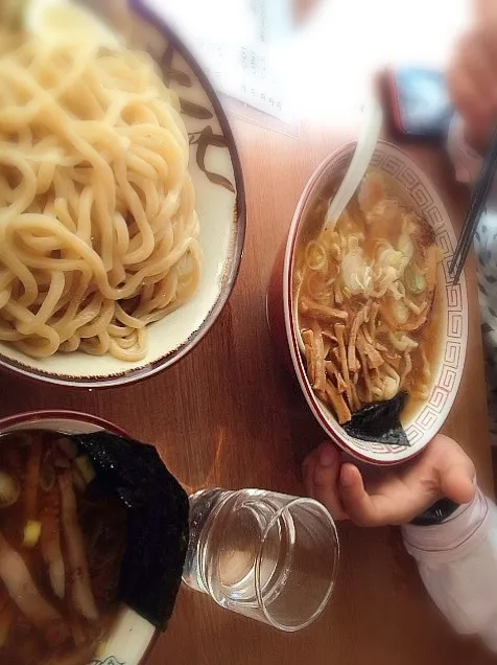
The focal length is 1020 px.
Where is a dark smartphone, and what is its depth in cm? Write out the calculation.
Location: (417, 102)
Edge pixels: (394, 69), (443, 140)
Span in the image = √((443 − 394)² + (140 − 69)²) = 86 px
Physical span ≈ 5.9 cm
Depth = focal length × physical span / span in the image = 1020 × 5.9 / 86 = 70.0 cm
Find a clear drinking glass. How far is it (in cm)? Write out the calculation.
Location: (262, 554)
Edge pixels: (191, 521), (331, 588)
Span in the image = √((331 − 191)² + (588 − 521)²) = 155 px
Physical span ≈ 9.0 cm
Depth = focal length × physical span / span in the image = 1020 × 9.0 / 155 = 59.2 cm
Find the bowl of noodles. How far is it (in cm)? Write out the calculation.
Location: (372, 307)
Edge pixels: (353, 144), (384, 461)
Span in the image = √((384 − 353)² + (461 − 144)²) = 319 px
Physical span ≈ 20.8 cm
Depth = focal length × physical span / span in the image = 1020 × 20.8 / 319 = 66.5 cm
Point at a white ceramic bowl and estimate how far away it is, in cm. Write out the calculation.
Location: (446, 304)
Edge pixels: (380, 141), (402, 458)
Span in the image = √((402 − 380)² + (458 − 141)²) = 318 px
Physical span ≈ 21.1 cm
Depth = focal length × physical span / span in the image = 1020 × 21.1 / 318 = 67.7 cm
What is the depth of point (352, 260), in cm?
66.7
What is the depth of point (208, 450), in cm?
60.4
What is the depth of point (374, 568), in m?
0.670
